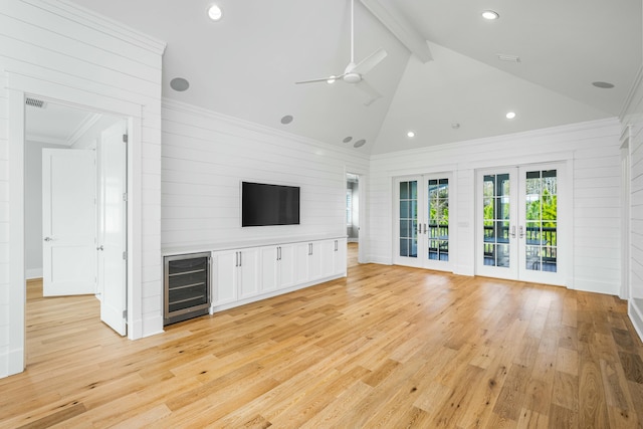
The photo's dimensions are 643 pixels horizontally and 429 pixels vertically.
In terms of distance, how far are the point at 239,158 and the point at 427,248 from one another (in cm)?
473

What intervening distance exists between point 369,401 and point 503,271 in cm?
515

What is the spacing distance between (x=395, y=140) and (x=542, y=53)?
3607 mm

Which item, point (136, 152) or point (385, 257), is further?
point (385, 257)

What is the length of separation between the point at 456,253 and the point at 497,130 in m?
2.62

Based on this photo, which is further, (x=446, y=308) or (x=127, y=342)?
(x=446, y=308)

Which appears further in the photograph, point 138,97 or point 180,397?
point 138,97

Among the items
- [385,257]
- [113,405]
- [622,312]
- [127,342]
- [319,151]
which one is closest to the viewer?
[113,405]

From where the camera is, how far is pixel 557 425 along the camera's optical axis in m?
1.98

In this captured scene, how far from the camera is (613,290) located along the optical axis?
4984 mm

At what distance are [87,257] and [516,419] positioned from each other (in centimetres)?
596

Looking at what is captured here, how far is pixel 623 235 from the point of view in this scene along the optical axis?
480 centimetres

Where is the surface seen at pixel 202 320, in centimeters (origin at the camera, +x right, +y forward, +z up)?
(-148, 385, -133)

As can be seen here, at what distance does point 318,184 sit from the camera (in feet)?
21.3

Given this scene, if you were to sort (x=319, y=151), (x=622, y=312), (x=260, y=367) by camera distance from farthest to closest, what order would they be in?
(x=319, y=151), (x=622, y=312), (x=260, y=367)

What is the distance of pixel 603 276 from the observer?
5.09 meters

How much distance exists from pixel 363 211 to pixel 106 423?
6.61 metres

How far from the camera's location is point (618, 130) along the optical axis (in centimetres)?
499

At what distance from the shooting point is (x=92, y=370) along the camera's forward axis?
2.67m

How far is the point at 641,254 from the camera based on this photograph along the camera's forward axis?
3.40 m

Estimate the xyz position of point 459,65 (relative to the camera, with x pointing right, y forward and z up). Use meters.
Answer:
(2.24, 5.01, 2.41)

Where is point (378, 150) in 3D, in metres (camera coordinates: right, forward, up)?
(1.42, 7.74, 1.61)

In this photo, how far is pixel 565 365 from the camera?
2758 millimetres
